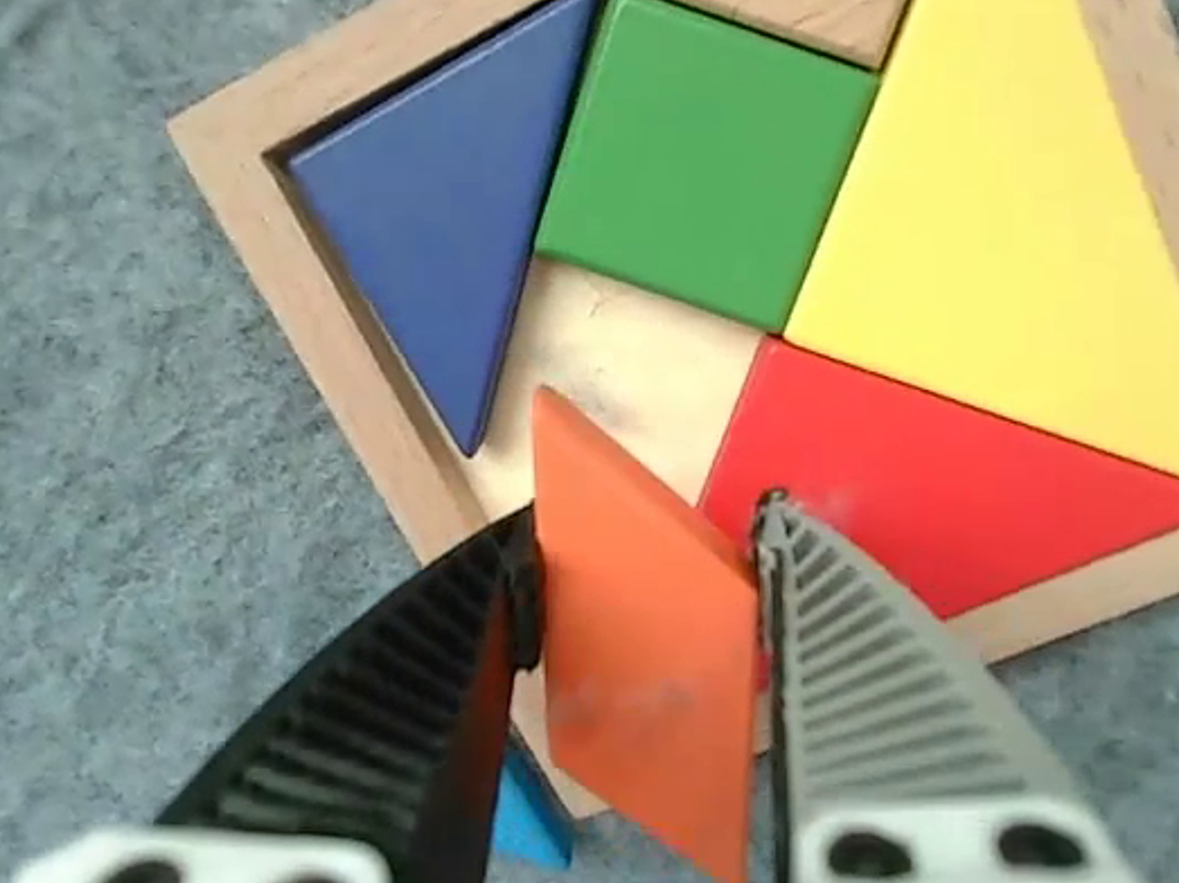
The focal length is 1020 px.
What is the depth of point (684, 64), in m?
0.13
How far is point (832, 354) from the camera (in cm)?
13.8
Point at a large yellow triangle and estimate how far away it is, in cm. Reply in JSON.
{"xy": [1017, 210], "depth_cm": 13.0}
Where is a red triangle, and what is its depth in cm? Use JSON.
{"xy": [941, 489], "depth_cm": 14.1}
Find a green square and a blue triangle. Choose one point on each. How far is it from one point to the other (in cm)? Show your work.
Green square: at (699, 154), depth ≈ 13.2 cm
Blue triangle: at (442, 224), depth ≈ 13.8 cm
Difference across the image ≈ 3.5 cm
Depth difference = 13.8 − 13.2 = 0.6 cm
Distance = √(difference across the image² + depth difference²) = √(3.5² + 0.6²) = 3.6 cm
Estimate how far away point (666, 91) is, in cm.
13.1
